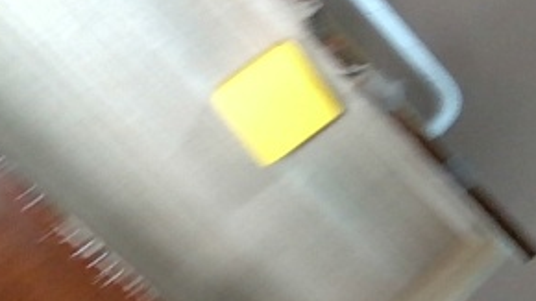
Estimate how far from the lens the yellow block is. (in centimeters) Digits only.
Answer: 37.9
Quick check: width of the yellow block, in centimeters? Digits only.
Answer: 5.5
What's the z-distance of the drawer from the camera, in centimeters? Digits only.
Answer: 40.4
